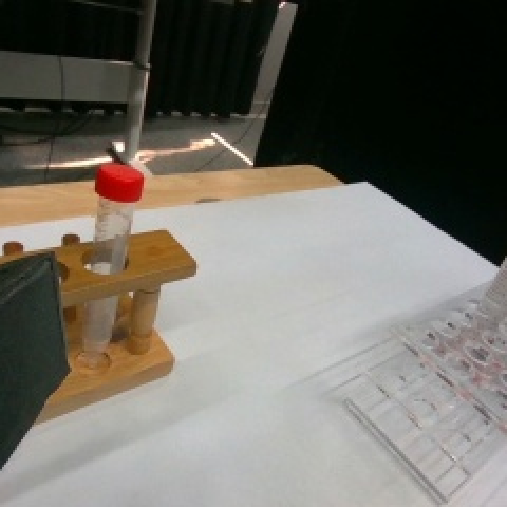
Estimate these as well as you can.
Determine the physical width of the bright red cap near (x=119, y=178).
Answer:
approx. 2.0 cm
